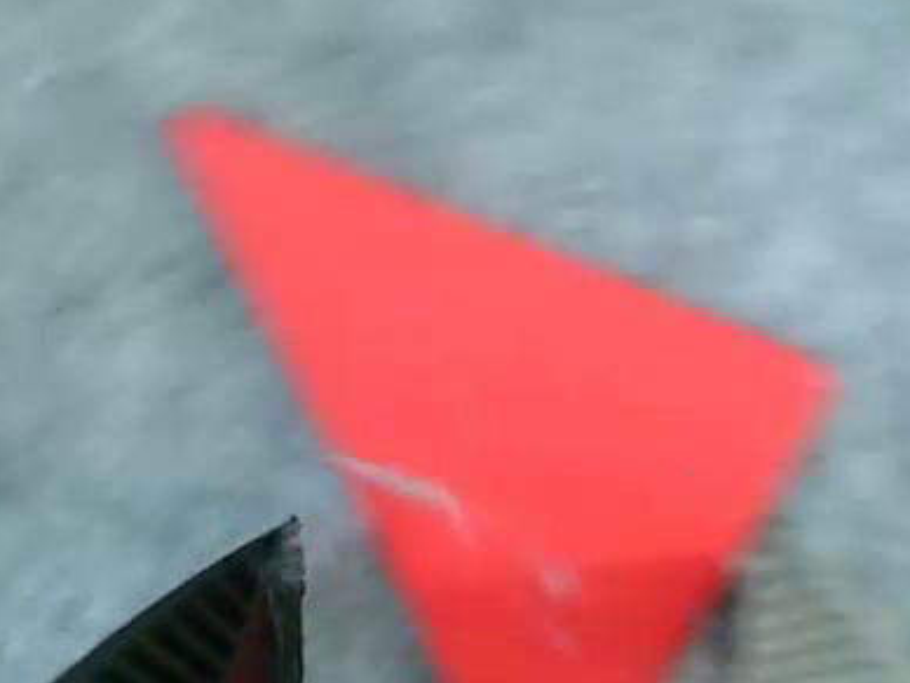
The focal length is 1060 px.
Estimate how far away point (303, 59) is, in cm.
10.6
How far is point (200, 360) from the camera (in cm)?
11.8
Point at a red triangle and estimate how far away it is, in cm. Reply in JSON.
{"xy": [561, 447], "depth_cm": 11.3}
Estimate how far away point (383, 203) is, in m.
0.110
